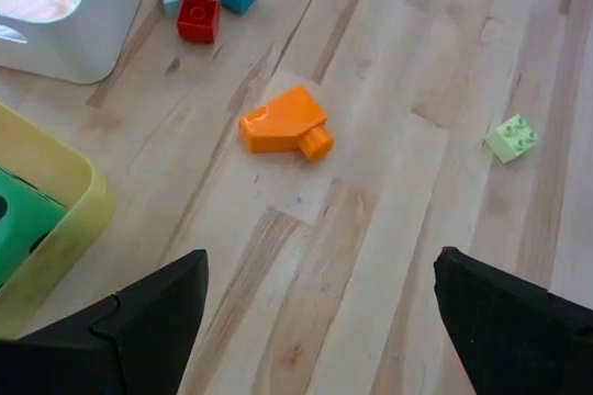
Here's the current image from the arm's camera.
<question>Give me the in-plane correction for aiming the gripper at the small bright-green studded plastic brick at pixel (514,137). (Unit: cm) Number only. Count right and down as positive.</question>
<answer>+19.6, +0.0</answer>
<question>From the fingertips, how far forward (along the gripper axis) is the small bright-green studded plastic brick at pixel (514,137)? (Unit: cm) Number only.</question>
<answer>22.5</answer>
